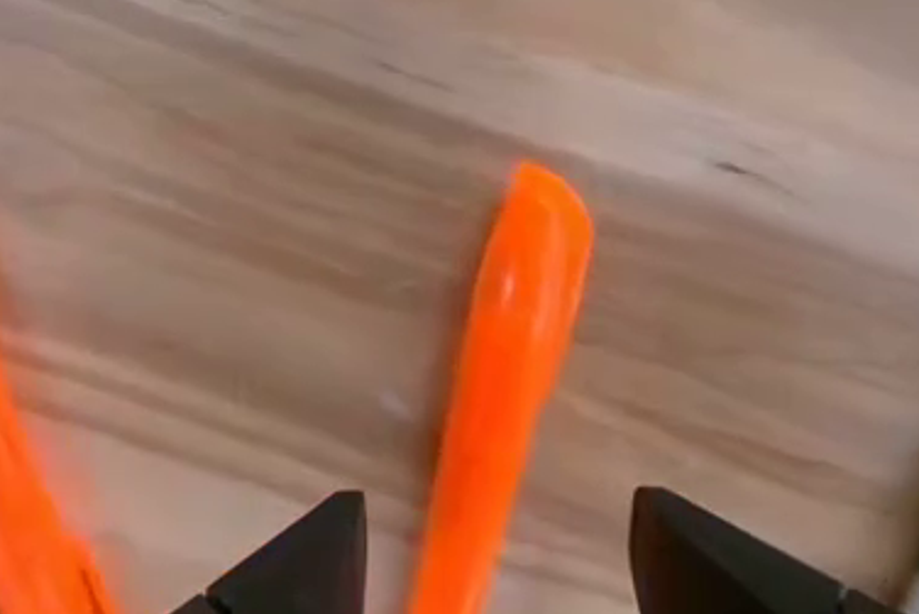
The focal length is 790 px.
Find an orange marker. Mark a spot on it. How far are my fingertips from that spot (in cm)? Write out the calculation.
Where the fingertips would meet: pixel (511, 520), depth: about 10.9 cm
Orange marker: pixel (485, 424), depth: about 11.8 cm
Forward = object depth - fingertip depth = 11.8 - 10.9 = 0.9 cm
Right of the fingertips: about -0.3 cm
Down from the fingertips: about -1.3 cm
Total distance = sqrt(forward^2 + right^2 + down^2) = sqrt(0.9^2 + (-0.3)^2 + (-1.3)^2) = 1.6 cm
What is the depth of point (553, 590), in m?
0.132
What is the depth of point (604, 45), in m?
0.109
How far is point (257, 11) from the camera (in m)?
0.106
